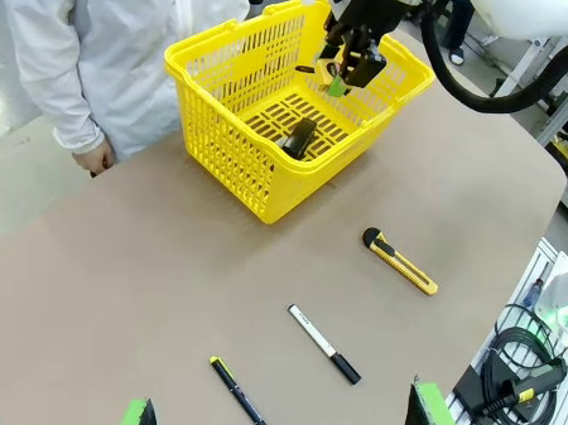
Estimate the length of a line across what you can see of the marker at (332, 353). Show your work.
Real size ≈ 13.7 cm
Edge pixels: (290, 306), (357, 381)
Apparent size = √((357 − 290)² + (381 − 306)²) = 101 px
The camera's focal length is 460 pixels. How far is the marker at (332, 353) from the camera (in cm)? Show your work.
Distance = focal length × real size / apparent size = 460 × 13.7 / 101 = 62.4 cm
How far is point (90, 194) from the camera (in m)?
0.65
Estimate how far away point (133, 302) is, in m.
0.59
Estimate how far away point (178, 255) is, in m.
0.63
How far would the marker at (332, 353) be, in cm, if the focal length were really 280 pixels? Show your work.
Distance = focal length × real size / apparent size = 280 × 13.7 / 101 = 38.0 cm
